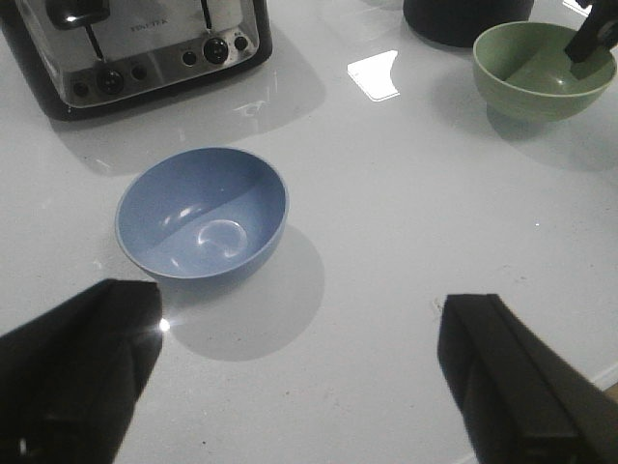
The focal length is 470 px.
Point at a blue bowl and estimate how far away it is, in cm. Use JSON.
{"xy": [203, 217], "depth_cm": 42.8}
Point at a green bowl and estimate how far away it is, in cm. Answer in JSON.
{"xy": [526, 77], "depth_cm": 54.0}
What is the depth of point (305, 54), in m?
0.60
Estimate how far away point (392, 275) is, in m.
0.39
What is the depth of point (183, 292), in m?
0.39
